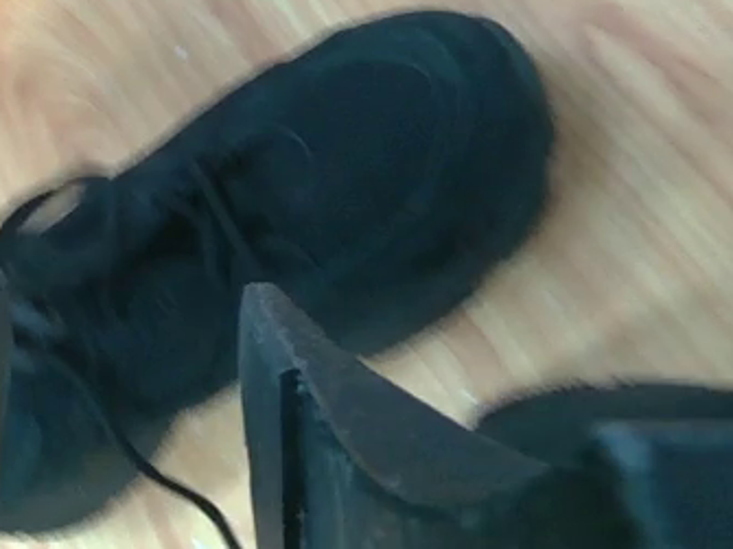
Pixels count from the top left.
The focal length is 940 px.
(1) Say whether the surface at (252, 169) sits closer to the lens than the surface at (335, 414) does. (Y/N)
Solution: N
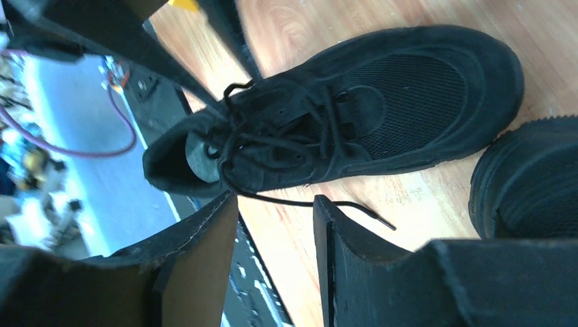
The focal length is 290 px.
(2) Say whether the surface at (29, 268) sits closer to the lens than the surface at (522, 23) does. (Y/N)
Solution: Y
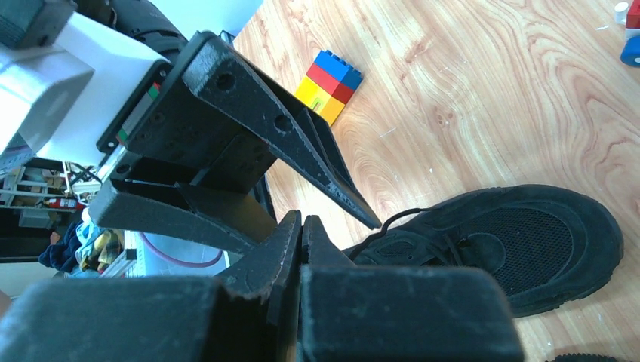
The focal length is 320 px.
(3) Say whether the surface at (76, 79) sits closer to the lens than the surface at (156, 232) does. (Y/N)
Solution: Y
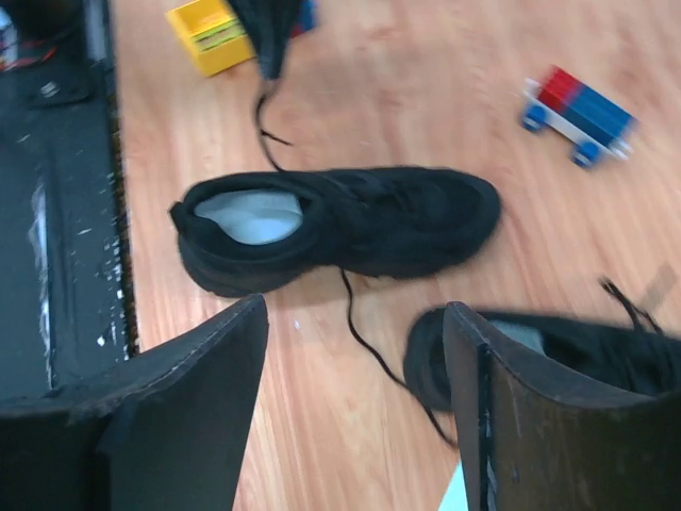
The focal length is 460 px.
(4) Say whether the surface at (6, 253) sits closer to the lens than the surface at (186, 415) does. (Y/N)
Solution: N
